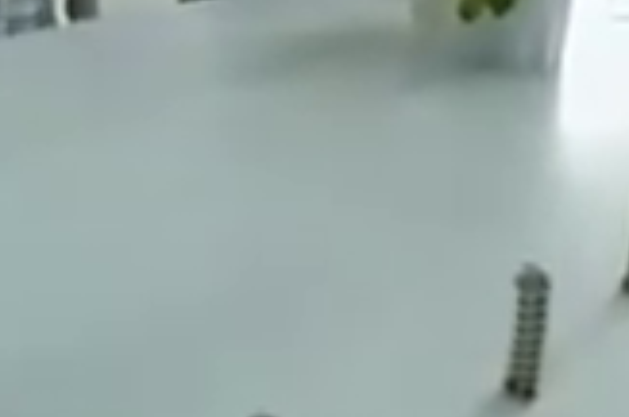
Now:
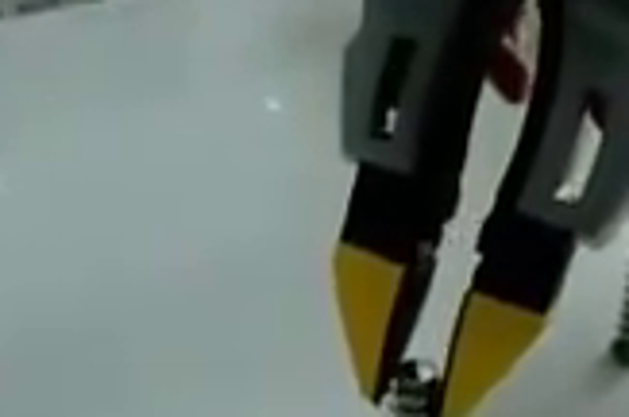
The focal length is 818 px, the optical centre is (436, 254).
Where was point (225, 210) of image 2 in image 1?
[137, 246]
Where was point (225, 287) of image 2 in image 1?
[130, 328]
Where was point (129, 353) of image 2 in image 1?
[32, 400]
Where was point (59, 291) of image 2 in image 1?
out of view
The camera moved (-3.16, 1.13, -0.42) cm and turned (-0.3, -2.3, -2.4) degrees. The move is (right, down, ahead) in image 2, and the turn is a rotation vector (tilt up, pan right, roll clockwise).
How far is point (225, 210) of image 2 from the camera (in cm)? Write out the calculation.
Match in image 1: (137, 246)
Lens distortion: too large to triangulate
Depth ≈ 45.0 cm
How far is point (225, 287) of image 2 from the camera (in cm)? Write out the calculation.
Match in image 1: (130, 328)
Lens distortion: too large to triangulate
Depth ≈ 37.4 cm
